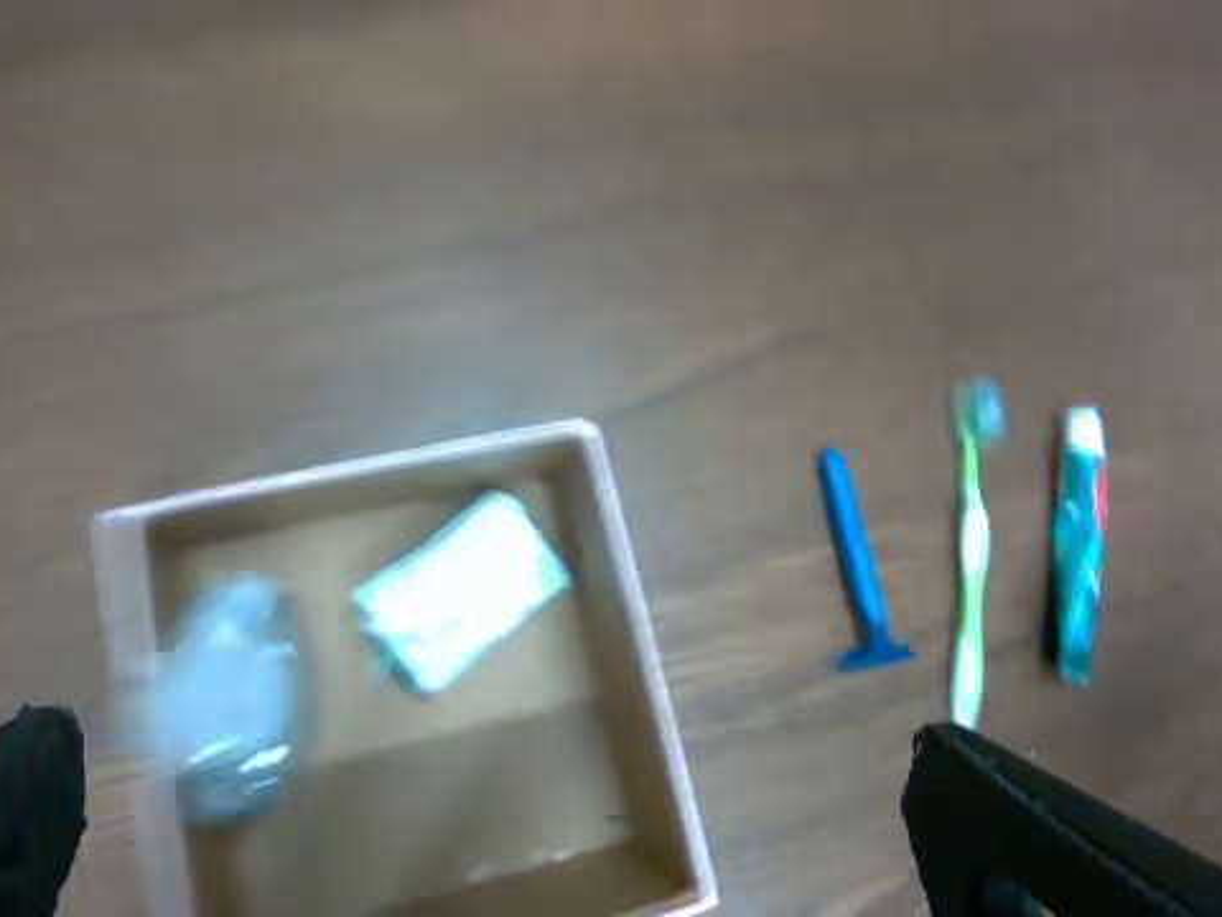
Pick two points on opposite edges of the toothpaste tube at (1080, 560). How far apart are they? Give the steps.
Physical span ~ 15.3 cm
Edges: (1080, 406), (1080, 683)
Span in pixels = 683 - 406 = 277 px
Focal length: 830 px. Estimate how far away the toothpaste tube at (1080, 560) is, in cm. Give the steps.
Distance from the camera = focal length * physical span / span in pixels = 830 * 15.3 / 277 = 45.8 cm
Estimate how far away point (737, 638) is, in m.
0.42
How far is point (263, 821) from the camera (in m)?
0.38
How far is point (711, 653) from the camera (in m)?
0.42
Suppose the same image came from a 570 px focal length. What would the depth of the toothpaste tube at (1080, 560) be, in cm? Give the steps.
Distance from the camera = focal length * physical span / span in pixels = 570 * 15.3 / 277 = 31.5 cm
